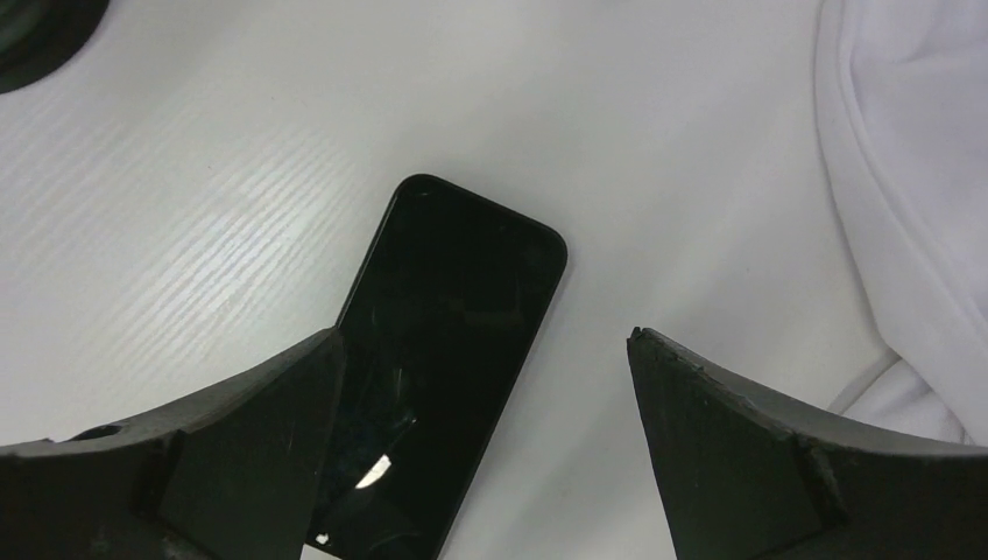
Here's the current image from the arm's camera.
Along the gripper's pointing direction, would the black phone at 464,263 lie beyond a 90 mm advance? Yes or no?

no

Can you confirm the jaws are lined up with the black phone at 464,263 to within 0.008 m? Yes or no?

no

